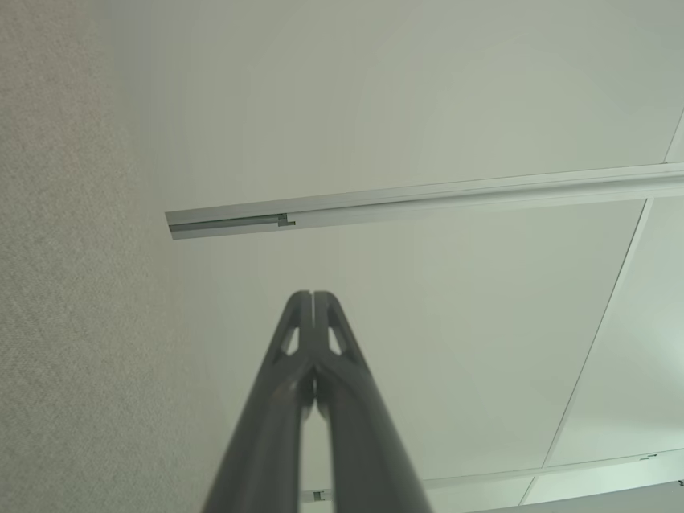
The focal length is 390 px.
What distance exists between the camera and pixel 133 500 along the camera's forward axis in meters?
0.26

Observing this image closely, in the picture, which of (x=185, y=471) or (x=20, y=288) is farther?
(x=185, y=471)

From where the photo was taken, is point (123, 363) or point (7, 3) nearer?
point (7, 3)

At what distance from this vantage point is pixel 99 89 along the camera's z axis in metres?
0.29

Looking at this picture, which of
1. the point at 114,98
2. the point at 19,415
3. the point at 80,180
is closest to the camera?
the point at 19,415

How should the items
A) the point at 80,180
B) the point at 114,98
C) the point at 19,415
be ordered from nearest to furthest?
1. the point at 19,415
2. the point at 80,180
3. the point at 114,98

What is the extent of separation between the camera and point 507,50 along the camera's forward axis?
0.49 metres

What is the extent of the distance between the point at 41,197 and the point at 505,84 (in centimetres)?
51.2

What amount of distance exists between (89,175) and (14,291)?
0.362 feet

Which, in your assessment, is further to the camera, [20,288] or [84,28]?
[84,28]

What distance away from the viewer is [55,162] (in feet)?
0.72

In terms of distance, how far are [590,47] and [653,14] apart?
82 millimetres

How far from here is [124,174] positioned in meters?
0.31

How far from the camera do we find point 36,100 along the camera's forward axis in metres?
0.21

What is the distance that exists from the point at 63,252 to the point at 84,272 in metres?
0.02

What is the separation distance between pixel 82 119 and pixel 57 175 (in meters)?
0.06

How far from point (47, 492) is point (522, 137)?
1.967ft

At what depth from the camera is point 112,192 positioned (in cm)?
28.9

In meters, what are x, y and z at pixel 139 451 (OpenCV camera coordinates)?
(-0.153, 0.148, 0.278)

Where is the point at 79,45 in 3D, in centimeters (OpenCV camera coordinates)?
(-18.4, -14.9, 26.5)

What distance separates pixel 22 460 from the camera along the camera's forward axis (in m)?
0.17

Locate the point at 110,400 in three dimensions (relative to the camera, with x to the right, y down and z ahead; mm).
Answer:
(-156, 97, 248)

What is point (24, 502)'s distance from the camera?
16.5 cm
